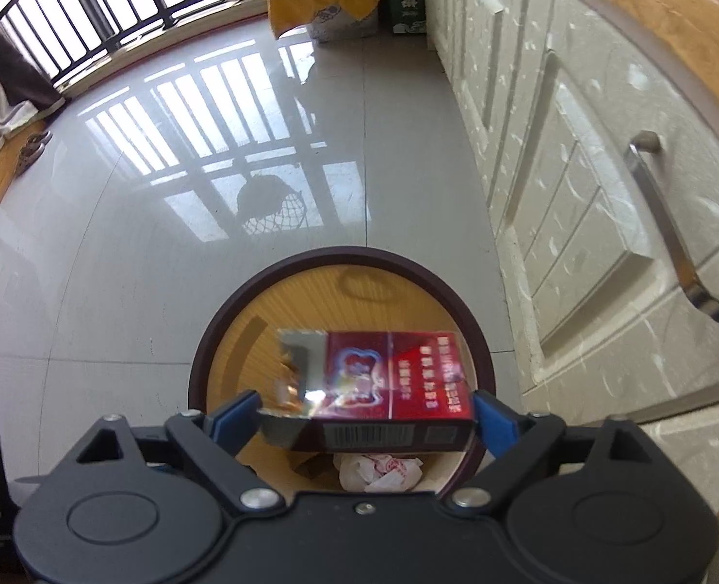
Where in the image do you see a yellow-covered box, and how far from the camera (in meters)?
(326, 3), 0.790 meters

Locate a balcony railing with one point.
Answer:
[94,22]

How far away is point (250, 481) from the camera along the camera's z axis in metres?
0.060

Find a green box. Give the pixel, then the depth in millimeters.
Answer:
(406, 3), 837 millimeters

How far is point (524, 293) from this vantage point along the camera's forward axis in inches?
15.43

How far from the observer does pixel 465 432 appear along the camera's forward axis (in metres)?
0.114

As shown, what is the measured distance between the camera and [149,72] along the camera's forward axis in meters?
1.231

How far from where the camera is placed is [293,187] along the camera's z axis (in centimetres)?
71.5

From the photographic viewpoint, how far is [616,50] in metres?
0.134

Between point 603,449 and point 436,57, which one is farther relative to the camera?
point 436,57

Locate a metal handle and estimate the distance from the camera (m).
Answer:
(672, 231), 0.105 m

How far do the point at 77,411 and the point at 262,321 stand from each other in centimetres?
59.9

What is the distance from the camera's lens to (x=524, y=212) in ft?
1.201

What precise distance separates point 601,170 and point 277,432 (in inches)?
9.53

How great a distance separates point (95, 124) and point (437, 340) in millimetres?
1707

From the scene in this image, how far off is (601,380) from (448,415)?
173mm

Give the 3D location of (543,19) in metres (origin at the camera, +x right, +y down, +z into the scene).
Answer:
(0.152, -0.234, 0.211)

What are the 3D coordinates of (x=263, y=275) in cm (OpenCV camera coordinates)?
(-8.5, -1.5, 31.2)

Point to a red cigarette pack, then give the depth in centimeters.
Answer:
(389, 385), 12.4 centimeters

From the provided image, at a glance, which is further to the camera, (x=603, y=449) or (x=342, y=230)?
(x=342, y=230)

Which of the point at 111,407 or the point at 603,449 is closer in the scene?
the point at 603,449

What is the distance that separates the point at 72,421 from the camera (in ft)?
1.836
